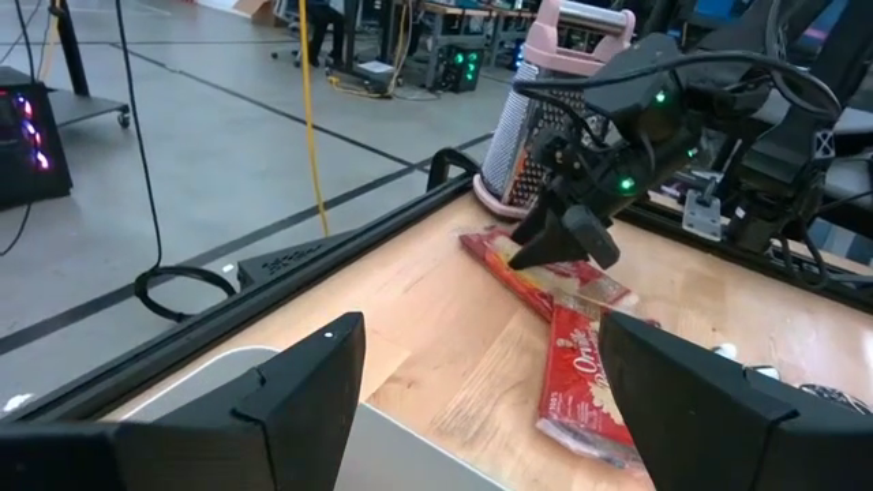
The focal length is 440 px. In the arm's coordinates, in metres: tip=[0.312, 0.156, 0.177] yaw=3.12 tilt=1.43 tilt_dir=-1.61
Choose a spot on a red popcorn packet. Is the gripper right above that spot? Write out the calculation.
Red popcorn packet: at (580, 416)
Where the gripper would land: below the image
Error right in the image ≈ 0.111 m
Error up in the image ≈ 0.123 m
Image right, in the arm's axes = (cos(yaw), sin(yaw)) = (cos(3.12), sin(3.12)) = (-1.000, 0.022)
Image up, in the arm's axes = (-sin(yaw), cos(yaw)) = (-0.022, -1.000)
Move = error right × image right + error up × image up = 0.111 × (-1.000, 0.022) + 0.123 × (-0.022, -1.000) = (-0.114, -0.121) m
Target = tip + move = (0.312, 0.156) + (-0.114, -0.121) = (0.198, 0.035) m
Distance to move = √((-0.114)² + (-0.121)²) = 0.166 m
Lined up (within 0.02 m)? 0.166 ≥ 0.02, so no
